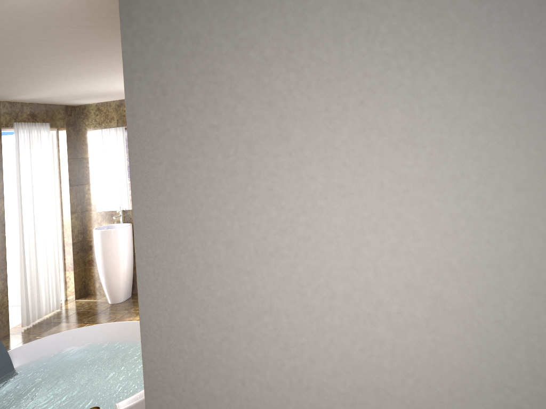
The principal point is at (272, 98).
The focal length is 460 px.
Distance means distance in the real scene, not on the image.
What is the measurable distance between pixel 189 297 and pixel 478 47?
1.20 m

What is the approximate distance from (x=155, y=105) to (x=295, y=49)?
0.53 metres

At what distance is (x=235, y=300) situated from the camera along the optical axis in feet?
4.86

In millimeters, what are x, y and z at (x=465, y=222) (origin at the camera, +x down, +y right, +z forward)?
(351, 544, 1304)

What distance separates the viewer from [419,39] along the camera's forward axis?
1370 millimetres

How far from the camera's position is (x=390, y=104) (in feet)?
4.54

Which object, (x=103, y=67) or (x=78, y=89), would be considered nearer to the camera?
(x=103, y=67)

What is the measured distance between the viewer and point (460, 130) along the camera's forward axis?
4.34 feet

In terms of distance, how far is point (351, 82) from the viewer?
142 cm

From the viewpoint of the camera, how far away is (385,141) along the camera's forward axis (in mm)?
1380

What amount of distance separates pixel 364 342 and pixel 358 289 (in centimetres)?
15

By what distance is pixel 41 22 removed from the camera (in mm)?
2418

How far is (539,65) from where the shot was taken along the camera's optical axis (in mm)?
1276

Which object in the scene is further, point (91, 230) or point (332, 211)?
point (91, 230)

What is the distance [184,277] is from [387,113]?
86 cm

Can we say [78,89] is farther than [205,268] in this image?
Yes

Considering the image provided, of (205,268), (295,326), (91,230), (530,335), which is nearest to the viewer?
(530,335)

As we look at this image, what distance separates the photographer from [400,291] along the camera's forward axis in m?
1.34

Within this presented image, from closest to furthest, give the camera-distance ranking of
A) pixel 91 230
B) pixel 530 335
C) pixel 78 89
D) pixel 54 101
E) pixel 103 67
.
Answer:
pixel 530 335
pixel 103 67
pixel 78 89
pixel 54 101
pixel 91 230

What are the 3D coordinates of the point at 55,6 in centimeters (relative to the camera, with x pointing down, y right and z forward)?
(-44, -103, 219)

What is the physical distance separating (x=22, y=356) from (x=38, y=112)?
2738 mm

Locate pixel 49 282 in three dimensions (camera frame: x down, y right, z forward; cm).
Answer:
(217, -264, 543)

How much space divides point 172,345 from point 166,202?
1.54 ft
